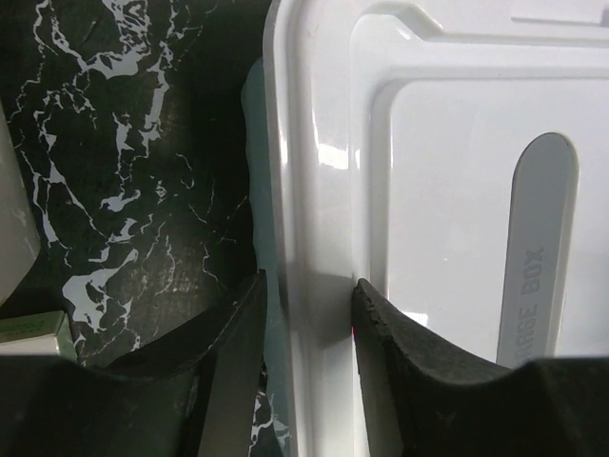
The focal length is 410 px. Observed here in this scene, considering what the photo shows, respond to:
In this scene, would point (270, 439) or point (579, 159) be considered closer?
point (579, 159)

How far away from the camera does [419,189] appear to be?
149mm

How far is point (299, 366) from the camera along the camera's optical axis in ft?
0.48

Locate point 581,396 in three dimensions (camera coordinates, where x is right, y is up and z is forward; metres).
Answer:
(0.022, -0.013, 0.031)

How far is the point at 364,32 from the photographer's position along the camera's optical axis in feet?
0.43

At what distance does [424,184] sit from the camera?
149 millimetres

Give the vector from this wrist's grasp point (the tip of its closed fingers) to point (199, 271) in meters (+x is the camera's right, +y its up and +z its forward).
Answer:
(-0.071, -0.010, 0.128)

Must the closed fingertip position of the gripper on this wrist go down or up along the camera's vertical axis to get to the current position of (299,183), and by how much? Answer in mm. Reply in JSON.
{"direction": "up", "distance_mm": 33}

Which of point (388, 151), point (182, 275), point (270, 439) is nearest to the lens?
point (388, 151)

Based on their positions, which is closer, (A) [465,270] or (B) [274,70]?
(B) [274,70]

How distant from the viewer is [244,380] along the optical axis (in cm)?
10.3

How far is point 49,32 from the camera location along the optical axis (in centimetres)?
21.6

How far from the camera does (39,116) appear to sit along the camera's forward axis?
223 mm

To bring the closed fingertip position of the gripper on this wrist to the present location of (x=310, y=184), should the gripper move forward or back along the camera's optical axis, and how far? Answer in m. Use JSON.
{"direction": "back", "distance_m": 0.022}

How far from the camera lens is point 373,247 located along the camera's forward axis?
0.481 feet

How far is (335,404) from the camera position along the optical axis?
0.502ft

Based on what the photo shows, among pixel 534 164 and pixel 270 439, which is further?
pixel 270 439

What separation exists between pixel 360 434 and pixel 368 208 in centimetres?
9.1

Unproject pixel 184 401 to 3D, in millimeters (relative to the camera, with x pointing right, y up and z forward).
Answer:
(-17, -24, 57)

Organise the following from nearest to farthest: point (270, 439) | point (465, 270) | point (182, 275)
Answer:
point (465, 270)
point (182, 275)
point (270, 439)

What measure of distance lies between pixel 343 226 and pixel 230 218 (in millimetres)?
155

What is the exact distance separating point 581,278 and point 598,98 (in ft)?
0.27

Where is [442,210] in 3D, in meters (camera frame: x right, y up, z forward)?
(0.052, 0.007, 0.155)

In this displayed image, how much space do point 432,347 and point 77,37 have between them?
0.24m

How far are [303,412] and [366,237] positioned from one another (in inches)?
2.75

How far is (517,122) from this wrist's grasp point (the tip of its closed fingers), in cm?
10.4

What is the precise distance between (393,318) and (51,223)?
0.715ft
